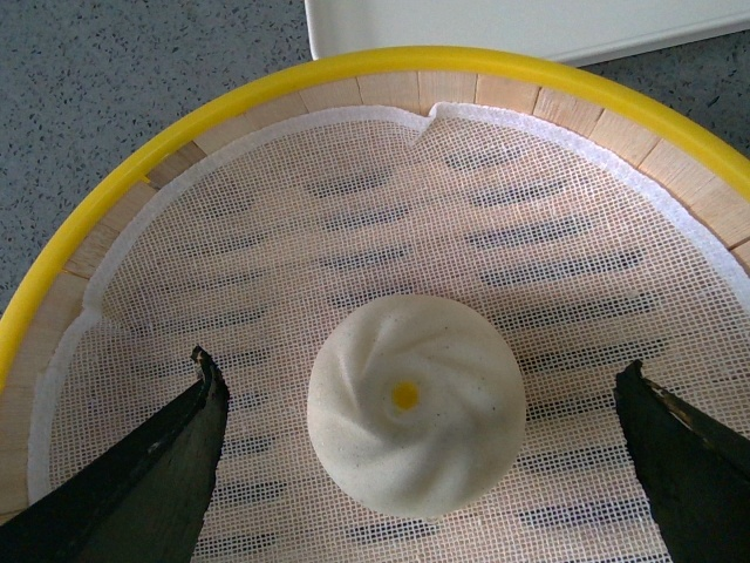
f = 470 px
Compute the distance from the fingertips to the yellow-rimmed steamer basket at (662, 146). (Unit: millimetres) 87mm
